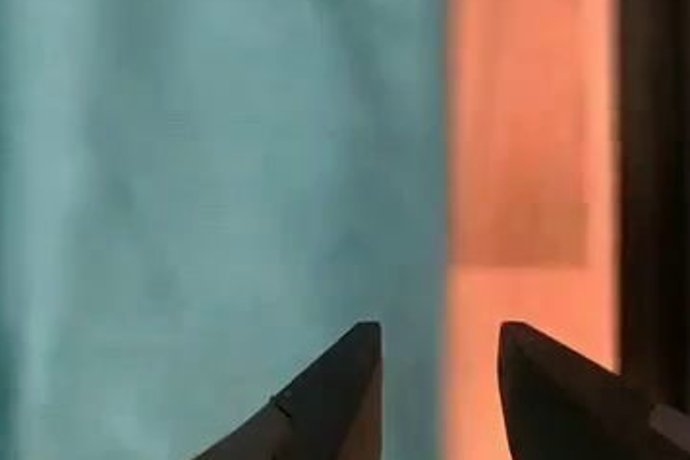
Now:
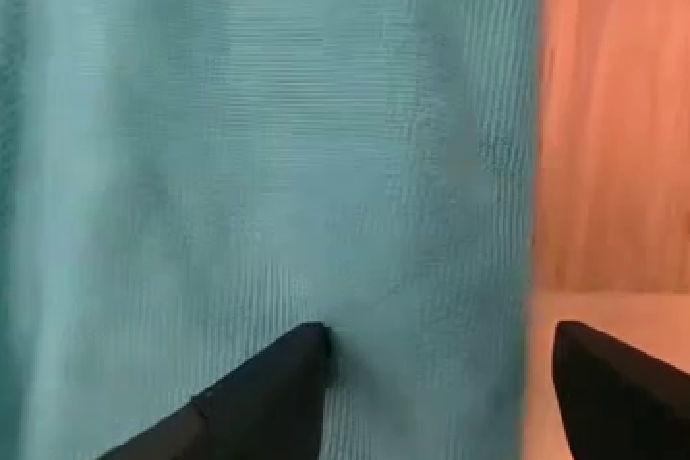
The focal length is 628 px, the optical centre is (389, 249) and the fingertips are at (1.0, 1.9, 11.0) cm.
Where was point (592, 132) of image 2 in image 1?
[499, 130]
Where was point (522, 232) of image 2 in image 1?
[441, 228]
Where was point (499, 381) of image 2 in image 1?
[422, 349]
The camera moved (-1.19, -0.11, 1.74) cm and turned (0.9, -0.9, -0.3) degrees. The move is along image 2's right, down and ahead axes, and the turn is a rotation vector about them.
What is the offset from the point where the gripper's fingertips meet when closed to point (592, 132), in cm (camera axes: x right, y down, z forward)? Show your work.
Same point in image 1: (499, 130)
Lens distortion: small
With the camera's turn undone = (499, 130) rotated by (-0.9, 0.9, 0.3) degrees = (509, 140)
Parallax in x = 509 - 592 = -83 px
Pixels from centre = 509 - 389 = 120 px
Depth = (focal length * move right - pixels from centre * move ahead) / parallax = (628 * (-1.19) - 120 * 1.74) / (-83) = (-747.32 - 208.8) / (-83) = -956.12 / (-83) = 11.5 cm
Right of the camera = (x - centre x) * depth / focal length = (592 - 389) * 11.5 / 628 = 3.7 cm
Down from the camera = (y - centre y) * depth / focal length = (132 - 249) * 11.5 / 628 = -2.1 cm
From the fingertips = (right, down, depth) - fingertips = (3.7, -2.1, 11.5) - (1.0, 1.9, 11.0) = (2.7, -4.0, 0.5) cm
Between the fingers? no
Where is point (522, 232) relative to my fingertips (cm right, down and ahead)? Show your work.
Same point in image 1: (441, 228)
Lens distortion: small
With the camera's turn undone = (441, 228) rotated by (-0.9, 0.9, 0.3) degrees = (451, 238)
Parallax in x = 451 - 522 = -71 px
Pixels from centre = 451 - 389 = 62 px
Depth = (focal length * move right - pixels from centre * move ahead) / parallax = (628 * (-1.19) - 62 * 1.74) / (-71) = (-747.32 - 107.88) / (-71) = -855.2 / (-71) = 12.0 cm
Right of the camera = (x - centre x) * depth / focal length = (522 - 389) * 12.0 / 628 = 2.5 cm
Down from the camera = (y - centre y) * depth / focal length = (232 - 249) * 12.0 / 628 = -0.3 cm
From the fingertips = (right, down, depth) - fingertips = (2.5, -0.3, 12.0) - (1.0, 1.9, 11.0) = (1.5, -2.2, 1.0) cm
Between the fingers? no
